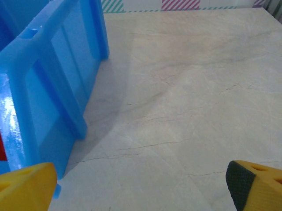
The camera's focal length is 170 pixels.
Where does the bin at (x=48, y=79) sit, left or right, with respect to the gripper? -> left
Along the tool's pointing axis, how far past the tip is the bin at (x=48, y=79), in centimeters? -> 4.2 centimeters
